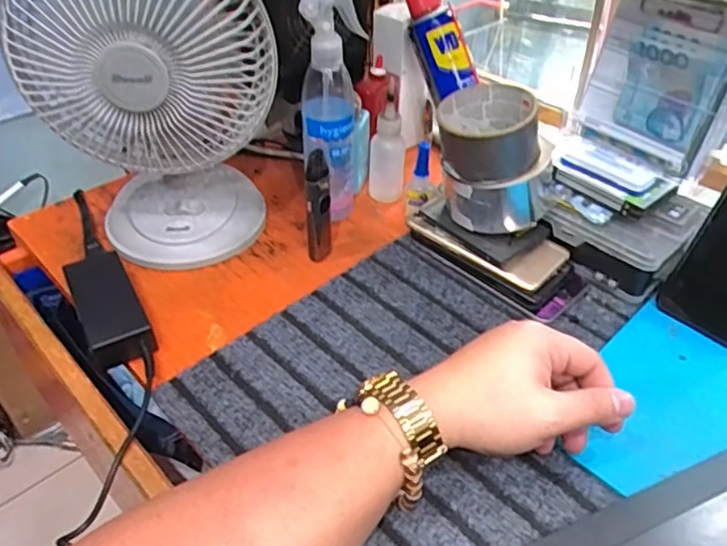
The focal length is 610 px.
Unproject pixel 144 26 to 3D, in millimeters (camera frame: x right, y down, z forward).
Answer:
(-159, -179, 442)

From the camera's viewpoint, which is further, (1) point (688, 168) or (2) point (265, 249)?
(2) point (265, 249)

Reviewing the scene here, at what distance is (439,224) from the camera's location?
577 millimetres

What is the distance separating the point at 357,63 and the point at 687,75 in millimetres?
366

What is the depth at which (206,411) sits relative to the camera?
453 millimetres

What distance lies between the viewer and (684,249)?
1.739 feet

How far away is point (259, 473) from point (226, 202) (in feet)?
1.115

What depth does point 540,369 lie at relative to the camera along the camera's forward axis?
38.4 centimetres

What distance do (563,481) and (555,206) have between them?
0.829 ft

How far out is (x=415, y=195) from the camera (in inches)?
24.36

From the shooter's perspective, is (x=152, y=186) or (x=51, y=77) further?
(x=152, y=186)

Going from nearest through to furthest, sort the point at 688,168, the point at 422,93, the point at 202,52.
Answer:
the point at 202,52 < the point at 688,168 < the point at 422,93

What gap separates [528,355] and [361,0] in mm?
480

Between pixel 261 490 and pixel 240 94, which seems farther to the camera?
pixel 240 94

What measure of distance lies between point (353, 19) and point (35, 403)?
1288mm

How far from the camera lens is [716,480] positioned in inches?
16.08

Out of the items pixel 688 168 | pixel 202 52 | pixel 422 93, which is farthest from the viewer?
pixel 422 93

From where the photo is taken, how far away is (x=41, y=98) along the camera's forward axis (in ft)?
1.732

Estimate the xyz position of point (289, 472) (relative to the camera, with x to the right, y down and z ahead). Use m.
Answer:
(-0.041, 0.110, 0.336)

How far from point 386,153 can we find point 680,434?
0.375 m

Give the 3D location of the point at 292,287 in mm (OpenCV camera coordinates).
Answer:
(-66, 14, 564)

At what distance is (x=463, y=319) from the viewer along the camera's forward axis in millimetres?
526

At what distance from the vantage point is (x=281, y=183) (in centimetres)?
68.8
